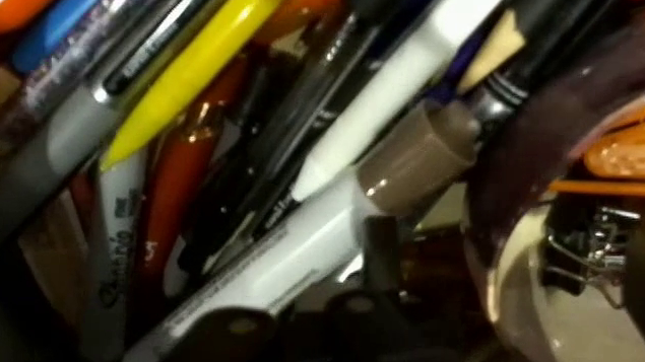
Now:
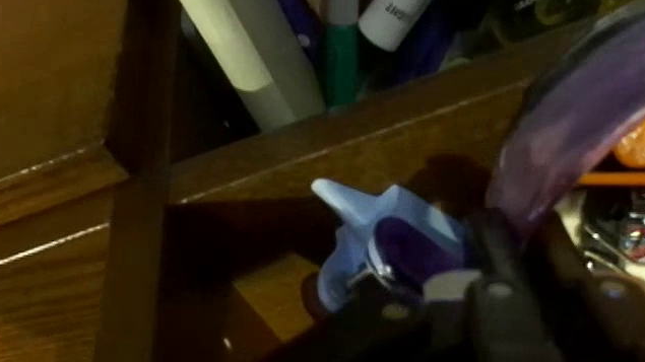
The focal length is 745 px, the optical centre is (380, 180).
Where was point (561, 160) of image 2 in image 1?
moved
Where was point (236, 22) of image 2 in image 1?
out of view
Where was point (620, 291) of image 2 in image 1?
on the gripper
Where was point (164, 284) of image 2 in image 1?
out of view
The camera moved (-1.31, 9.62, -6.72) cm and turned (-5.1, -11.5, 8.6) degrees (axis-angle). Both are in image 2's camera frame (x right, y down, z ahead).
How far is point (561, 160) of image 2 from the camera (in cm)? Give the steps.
Same point in image 1: it moved, so can't triangulate
Depth ≈ 14.6 cm
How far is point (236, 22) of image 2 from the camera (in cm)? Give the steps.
Same point in image 1: out of view, so can't triangulate
Depth ≈ 21.6 cm
